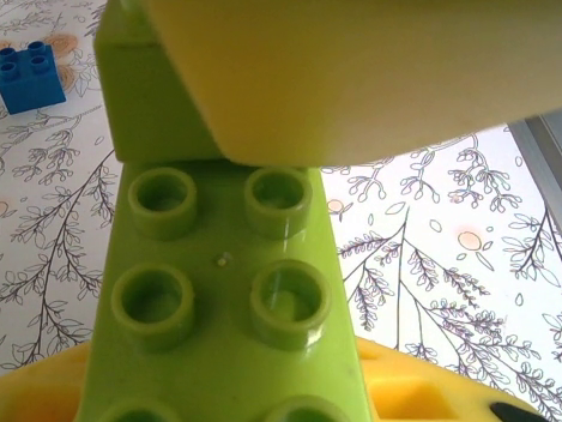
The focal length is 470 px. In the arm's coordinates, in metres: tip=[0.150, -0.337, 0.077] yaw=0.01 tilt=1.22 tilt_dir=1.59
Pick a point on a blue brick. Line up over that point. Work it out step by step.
Blue brick: pixel (30, 80)
Where the gripper would land: (223, 356)
Error right in the picture: about -0.101 m
Error up in the picture: about 0.171 m
Picture right, in the arm's axes = (cos(yaw), sin(yaw)) = (cos(0.01), sin(0.01)) = (1.000, 0.010)
Picture up, in the arm's axes = (-sin(yaw), cos(yaw)) = (-0.010, 1.000)
Move = error right * picture right + error up * picture up = -0.101 * (1.000, 0.010) + 0.171 * (-0.010, 1.000) = (-0.103, 0.170) m
Target = tip + move = (0.150, -0.337) + (-0.103, 0.170) = (0.047, -0.167) m
Length of the move = sqrt((-0.103)^2 + 0.170^2) = 0.199 m
Lined up before moving (within 0.02 m)? 0.199 >= 0.02, so no
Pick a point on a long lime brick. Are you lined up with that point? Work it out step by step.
Long lime brick: pixel (223, 330)
Where the gripper would land: (223, 356)
Error right in the picture: about 0.002 m
Error up in the picture: about -0.016 m (measured in the arm's xy plane; from this camera angle, the point appears above the landing spot)
Picture right, in the arm's axes = (cos(yaw), sin(yaw)) = (cos(0.01), sin(0.01)) = (1.000, 0.010)
Picture up, in the arm's axes = (-sin(yaw), cos(yaw)) = (-0.010, 1.000)
Move = error right * picture right + error up * picture up = 0.002 * (1.000, 0.010) + (-0.016) * (-0.010, 1.000) = (0.002, -0.016) m
Target = tip + move = (0.150, -0.337) + (0.002, -0.016) = (0.152, -0.353) m
Length of the move = sqrt(0.002^2 + (-0.016)^2) = 0.016 m
Lined up (within 0.02 m)? 0.016 < 0.02, so yes
